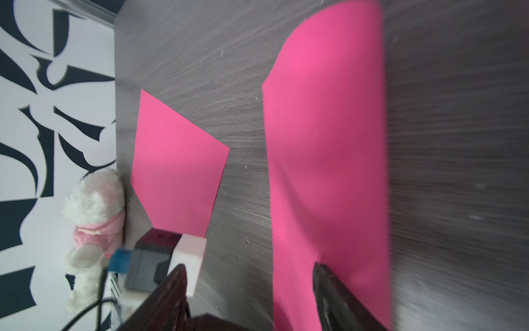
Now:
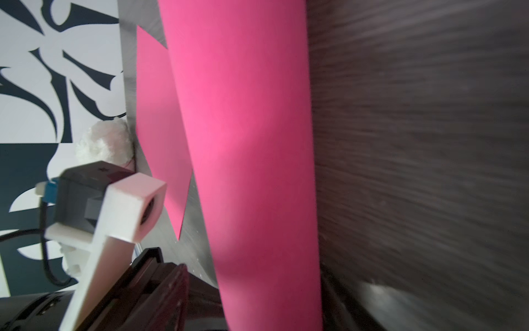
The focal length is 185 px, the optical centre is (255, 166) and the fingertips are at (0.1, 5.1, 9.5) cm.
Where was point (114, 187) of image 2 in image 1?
[178, 250]
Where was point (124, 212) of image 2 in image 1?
[187, 270]
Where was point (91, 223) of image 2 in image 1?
[157, 284]
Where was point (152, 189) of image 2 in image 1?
[203, 247]
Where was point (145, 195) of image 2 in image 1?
[202, 253]
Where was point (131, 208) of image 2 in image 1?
[192, 265]
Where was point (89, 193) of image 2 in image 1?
[158, 258]
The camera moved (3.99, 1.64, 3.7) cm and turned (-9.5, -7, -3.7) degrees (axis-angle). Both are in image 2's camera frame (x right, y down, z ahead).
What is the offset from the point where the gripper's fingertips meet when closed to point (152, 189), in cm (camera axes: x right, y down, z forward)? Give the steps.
In image 1: (203, 247)
Lens distortion: small
Corrected for the turn = (203, 247) rotated by (9.5, 7, 3.7) degrees = (225, 209)
Shift in x = 225 − 152 = 73 px
Pixels from centre = 225 − 255 = -30 px
Depth = (focal length × move right − pixels from centre × move ahead) / shift = (185 × 3.99 − (-30) × 3.7) / 73 = (738.15 − (-111)) / 73 = 849.15 / 73 = 11.6 cm
Right of the camera = (x − centre x) × depth / focal length = (152 − 255) × 11.6 / 185 = -6.5 cm
Down from the camera = (y − centre y) × depth / focal length = (189 − 166) × 11.6 / 185 = 1.4 cm
From the fingertips = (right, down, depth) − fingertips = (-6.5, 1.4, 11.6) − (0.1, 5.1, 9.5) = (-6.6, -3.7, 2.1) cm
Between the fingers? no
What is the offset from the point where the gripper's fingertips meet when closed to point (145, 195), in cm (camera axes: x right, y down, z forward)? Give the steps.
In image 1: (202, 253)
Lens distortion: small
Corrected for the turn = (202, 253) rotated by (9.5, 7, 3.7) degrees = (224, 214)
Shift in x = 224 − 145 = 79 px
Pixels from centre = 224 − 255 = -31 px
Depth = (focal length × move right − pixels from centre × move ahead) / shift = (185 × 3.99 − (-31) × 3.7) / 79 = (738.15 − (-114.7)) / 79 = 852.85 / 79 = 10.8 cm
Right of the camera ≈ -6.4 cm
Down from the camera ≈ 1.5 cm
From the fingertips = (right, down, depth) − fingertips = (-6.4, 1.5, 10.8) − (0.1, 5.1, 9.5) = (-6.5, -3.6, 1.3) cm
Between the fingers? no
